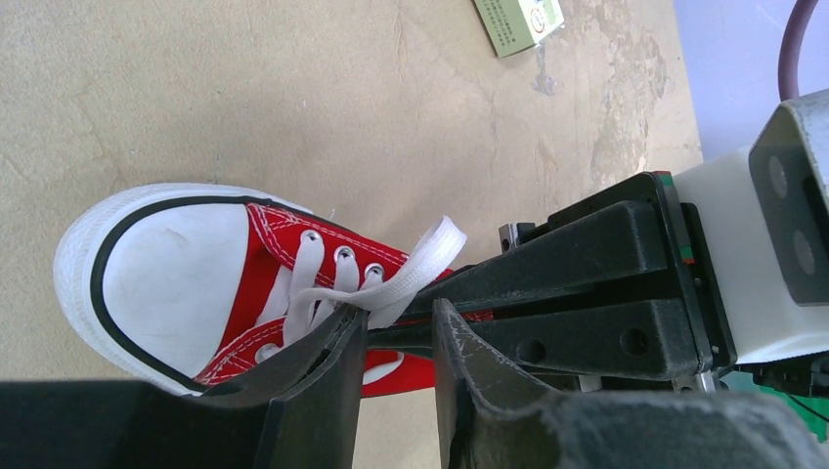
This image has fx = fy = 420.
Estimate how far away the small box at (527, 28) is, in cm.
31.4
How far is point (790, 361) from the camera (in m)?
0.20
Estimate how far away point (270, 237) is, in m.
0.16
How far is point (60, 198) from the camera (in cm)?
15.6
